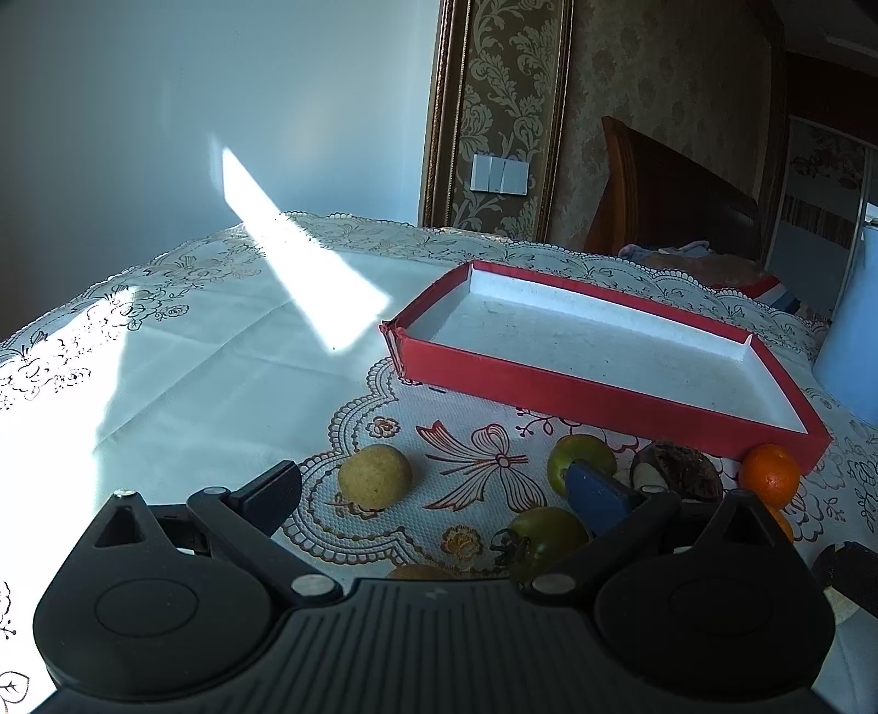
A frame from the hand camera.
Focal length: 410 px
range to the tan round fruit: 160 mm
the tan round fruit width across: 32 mm
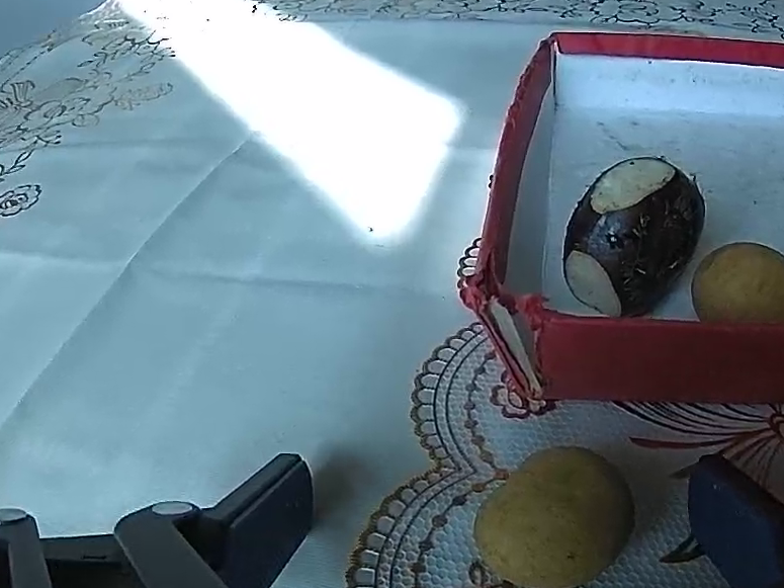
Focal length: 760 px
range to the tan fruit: 135 mm
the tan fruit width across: 31 mm
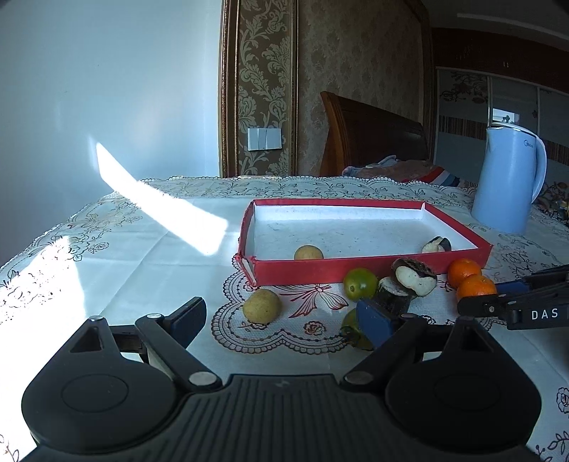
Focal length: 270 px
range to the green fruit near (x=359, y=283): 231 mm
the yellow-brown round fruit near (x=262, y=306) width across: 32 mm
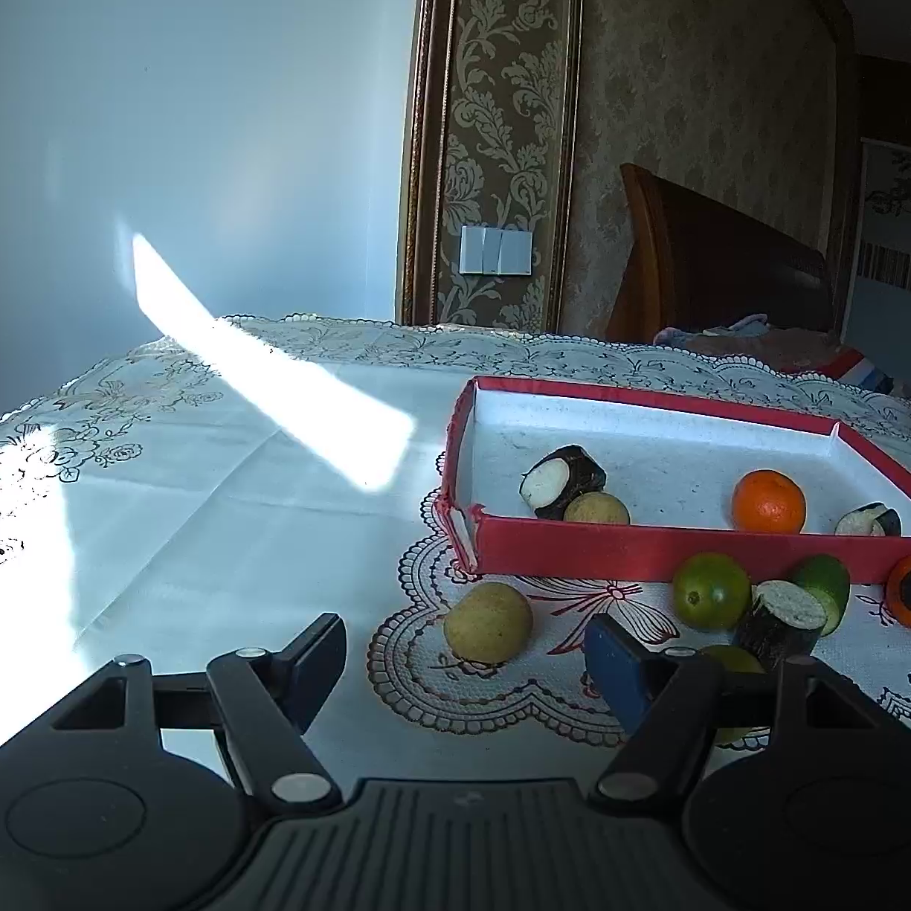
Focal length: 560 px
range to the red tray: 221 mm
